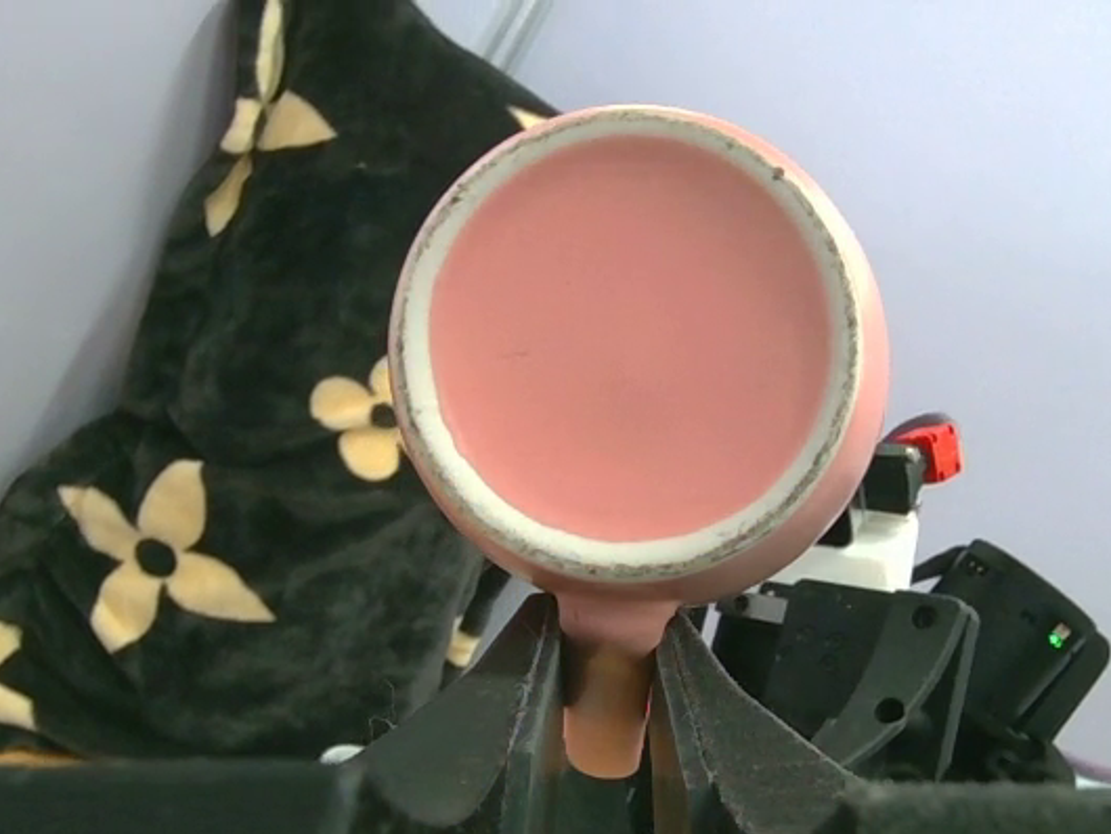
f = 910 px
Would you say the round pink mug is wider than 5 in?
no
I'd like the distance from the camera to the round pink mug. [inches] Just the number.
4.2
